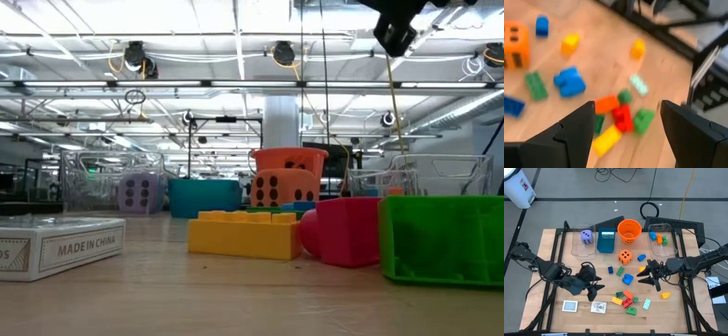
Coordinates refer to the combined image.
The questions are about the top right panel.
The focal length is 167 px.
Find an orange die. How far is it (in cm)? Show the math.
Location: (508, 45)
Opposite edges: (507, 20), (507, 69)
Size in the image = 69 − 20 = 49 px
Physical size ≈ 10.5 cm
Depth = focal length × physical size / size in the image = 167 × 10.5 / 49 = 35.8 cm
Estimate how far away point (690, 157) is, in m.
0.07
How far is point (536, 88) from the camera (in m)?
0.37
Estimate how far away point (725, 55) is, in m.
2.42
